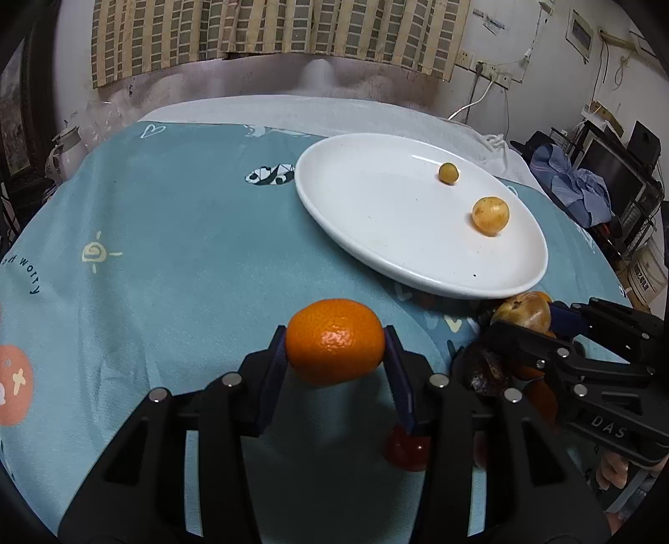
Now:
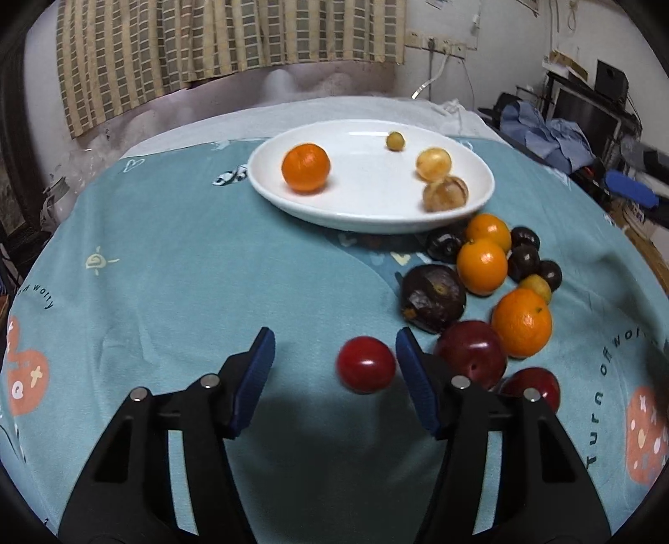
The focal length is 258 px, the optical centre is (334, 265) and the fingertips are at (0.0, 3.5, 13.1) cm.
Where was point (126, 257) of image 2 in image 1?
[132, 252]
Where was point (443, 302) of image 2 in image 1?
[497, 387]
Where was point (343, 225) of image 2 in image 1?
[401, 278]
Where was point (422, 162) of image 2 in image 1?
[482, 211]
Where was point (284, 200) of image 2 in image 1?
[335, 229]
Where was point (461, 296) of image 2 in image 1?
[509, 379]
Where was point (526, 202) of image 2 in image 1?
[562, 271]
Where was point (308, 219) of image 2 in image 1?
[363, 261]
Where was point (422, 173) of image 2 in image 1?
[478, 222]
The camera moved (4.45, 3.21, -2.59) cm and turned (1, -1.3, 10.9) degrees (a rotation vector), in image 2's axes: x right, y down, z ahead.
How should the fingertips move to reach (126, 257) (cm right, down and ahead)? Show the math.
Match in image 1: (132, 252)
Lens distortion: too large to triangulate
Depth ≈ 18.9 cm
Right of the camera ≈ -20.2 cm
Down from the camera ≈ -0.8 cm
From the fingertips = (right, down, depth) − fingertips = (-20.2, -0.8, 18.9) − (0.0, 3.5, 13.1) = (-20.2, -4.3, 5.8) cm
If I closed now, would that point be between the fingertips? no
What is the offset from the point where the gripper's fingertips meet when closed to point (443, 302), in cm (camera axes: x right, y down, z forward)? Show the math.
Match in image 1: (497, 387)
Lens distortion: too large to triangulate
Depth ≈ 13.7 cm
Right of the camera ≈ 6.2 cm
Down from the camera ≈ 2.1 cm
From the fingertips = (right, down, depth) − fingertips = (6.2, 2.1, 13.7) − (0.0, 3.5, 13.1) = (6.2, -1.4, 0.6) cm
If I closed now, would that point be between the fingertips? no
